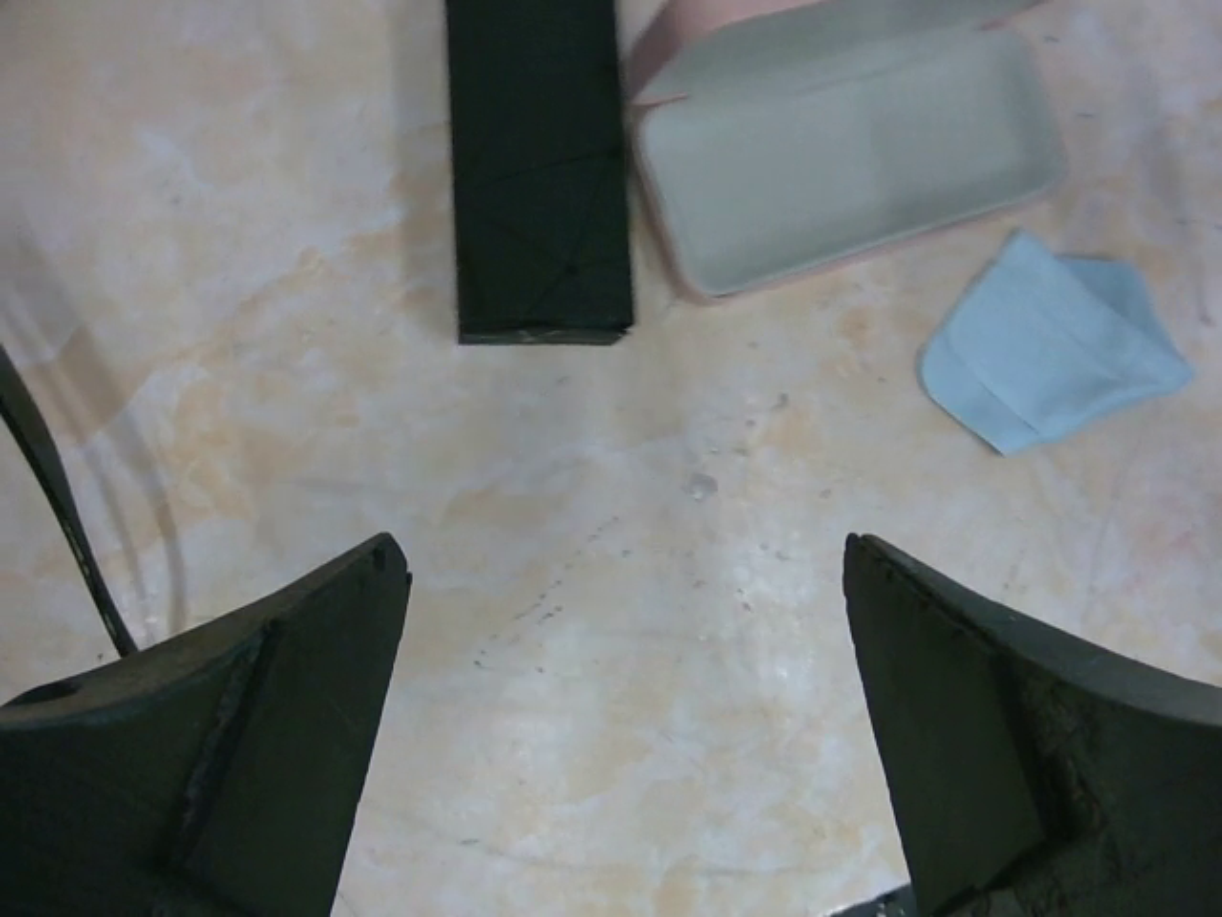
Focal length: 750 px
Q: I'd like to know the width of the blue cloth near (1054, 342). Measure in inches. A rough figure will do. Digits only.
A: 3
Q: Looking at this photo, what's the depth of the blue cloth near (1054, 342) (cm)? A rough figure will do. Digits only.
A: 29
